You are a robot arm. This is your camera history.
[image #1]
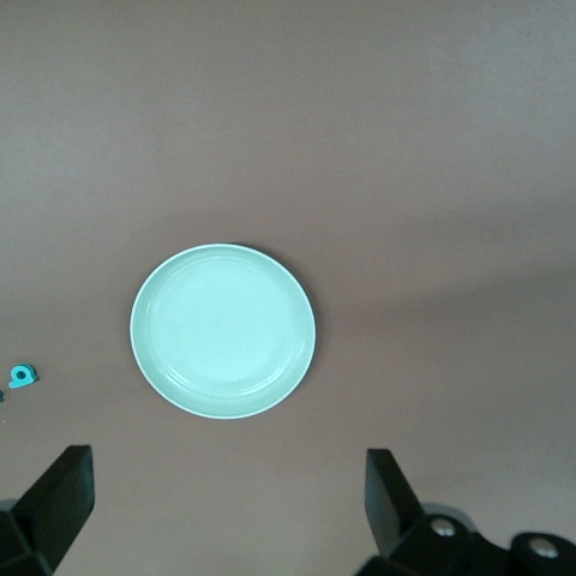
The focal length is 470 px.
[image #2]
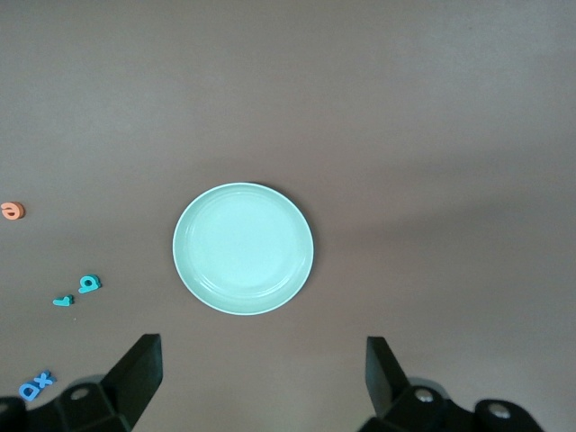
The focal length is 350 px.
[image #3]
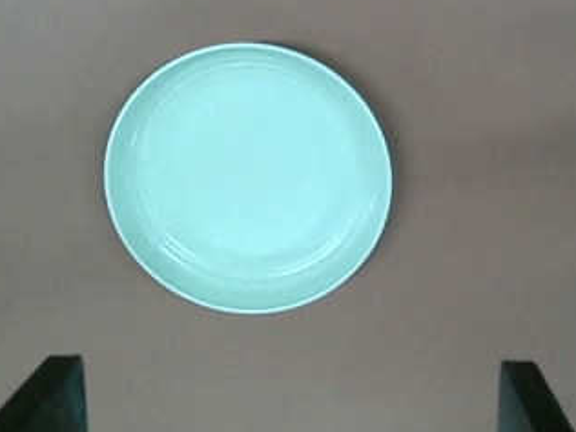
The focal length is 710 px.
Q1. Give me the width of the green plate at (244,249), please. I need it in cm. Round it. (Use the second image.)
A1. 20 centimetres.

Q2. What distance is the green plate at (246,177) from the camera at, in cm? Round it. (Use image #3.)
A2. 51 centimetres.

